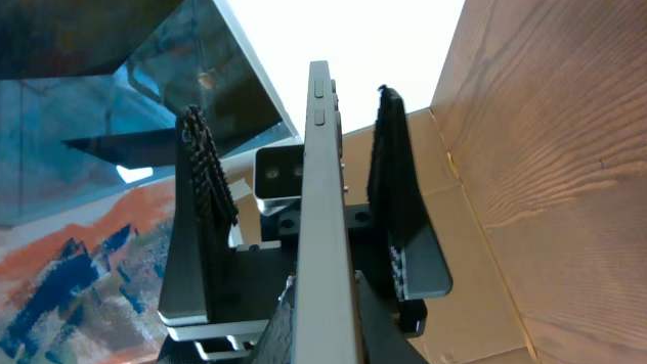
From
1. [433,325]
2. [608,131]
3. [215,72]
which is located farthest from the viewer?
[433,325]

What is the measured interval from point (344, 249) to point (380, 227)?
0.095m

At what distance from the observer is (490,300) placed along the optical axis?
75.2cm

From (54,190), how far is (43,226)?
0.159m

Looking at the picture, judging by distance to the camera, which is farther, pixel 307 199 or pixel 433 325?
pixel 433 325

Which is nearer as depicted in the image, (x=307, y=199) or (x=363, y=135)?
(x=307, y=199)

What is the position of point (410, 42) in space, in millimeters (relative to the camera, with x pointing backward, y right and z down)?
(-627, 163, -264)

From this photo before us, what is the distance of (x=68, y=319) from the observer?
829 millimetres

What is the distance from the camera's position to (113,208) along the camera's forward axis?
897mm

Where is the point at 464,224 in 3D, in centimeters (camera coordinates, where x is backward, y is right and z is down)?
(-80.0, 33.8, 10.2)

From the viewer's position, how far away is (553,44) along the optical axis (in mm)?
390

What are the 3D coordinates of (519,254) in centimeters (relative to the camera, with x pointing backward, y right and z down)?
(-64.0, 37.7, 13.9)

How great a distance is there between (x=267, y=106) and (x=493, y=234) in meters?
0.576

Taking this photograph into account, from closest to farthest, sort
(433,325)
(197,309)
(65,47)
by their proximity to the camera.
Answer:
(197,309)
(65,47)
(433,325)

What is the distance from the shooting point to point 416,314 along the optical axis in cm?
13.7

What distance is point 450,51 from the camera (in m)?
0.669

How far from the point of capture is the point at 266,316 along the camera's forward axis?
126 mm

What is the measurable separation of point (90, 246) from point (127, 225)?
0.114 metres

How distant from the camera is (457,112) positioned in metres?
0.730

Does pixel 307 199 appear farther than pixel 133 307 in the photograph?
No

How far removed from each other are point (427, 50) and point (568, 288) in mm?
484

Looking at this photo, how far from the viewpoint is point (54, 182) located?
790 mm

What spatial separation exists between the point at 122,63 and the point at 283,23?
0.264 meters
